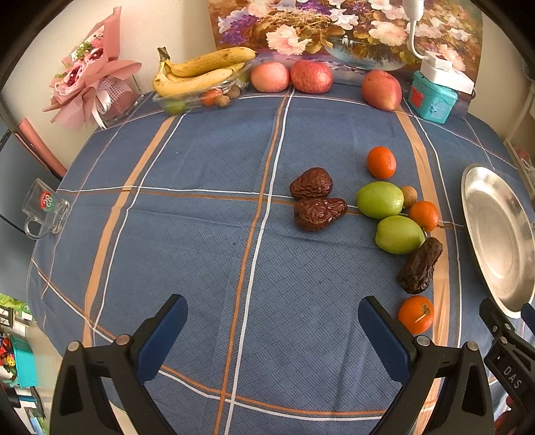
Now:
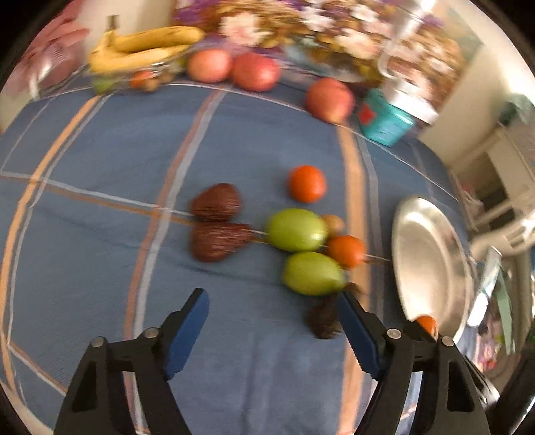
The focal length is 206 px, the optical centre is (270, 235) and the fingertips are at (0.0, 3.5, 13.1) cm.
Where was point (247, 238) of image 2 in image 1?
[342, 209]
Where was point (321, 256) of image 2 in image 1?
[405, 219]
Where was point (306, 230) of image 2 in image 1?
[390, 197]
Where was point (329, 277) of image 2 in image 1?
[415, 235]
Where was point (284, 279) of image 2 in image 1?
[376, 241]
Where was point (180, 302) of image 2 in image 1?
[288, 268]
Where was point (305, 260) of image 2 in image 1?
[392, 222]
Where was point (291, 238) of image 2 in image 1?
[378, 206]
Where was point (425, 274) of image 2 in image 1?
[496, 238]
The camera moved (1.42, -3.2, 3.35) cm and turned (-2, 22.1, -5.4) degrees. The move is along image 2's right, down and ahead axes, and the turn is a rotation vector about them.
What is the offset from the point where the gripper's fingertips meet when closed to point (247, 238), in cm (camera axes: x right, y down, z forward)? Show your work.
Match in image 1: (342, 209)
Lens distortion: small
Without the rotation = (342, 209) rotated by (2, -22.1, 5.4) degrees = (262, 206)
Shift in y = 206 - 238 = -32 px
Pixels from centre = 206 - 235 = -29 px
Depth = (focal length * move down - pixels from centre * move ahead) / shift = (206 * (-3.2) - (-29) * 3.35) / (-32) = (-659.2 - (-97.15)) / (-32) = -562.05 / (-32) = 17.6 cm
Right of the camera = (x - centre x) * depth / focal length = (247 - 270) * 17.6 / 206 = -2.0 cm
Down from the camera = (y - centre y) * depth / focal length = (238 - 235) * 17.6 / 206 = 0.3 cm
From the fingertips = (right, down, depth) - fingertips = (-2.0, 0.3, 17.6) - (0.0, 3.5, 13.1) = (-2.0, -3.2, 4.5) cm
If I closed now, would that point be between the fingertips? no
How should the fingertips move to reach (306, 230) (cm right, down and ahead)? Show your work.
Match in image 1: (390, 197)
Lens distortion: too large to triangulate
Estimated depth: about 16.8 cm
Right of the camera = (x - centre x) * depth / focal length = (306 - 270) * 16.8 / 206 = 2.9 cm
Down from the camera = (y - centre y) * depth / focal length = (230 - 235) * 16.8 / 206 = -0.4 cm
From the fingertips = (right, down, depth) - fingertips = (2.9, -0.4, 16.8) - (0.0, 3.5, 13.1) = (2.9, -3.9, 3.7) cm
If I closed now, would that point be between the fingertips? no
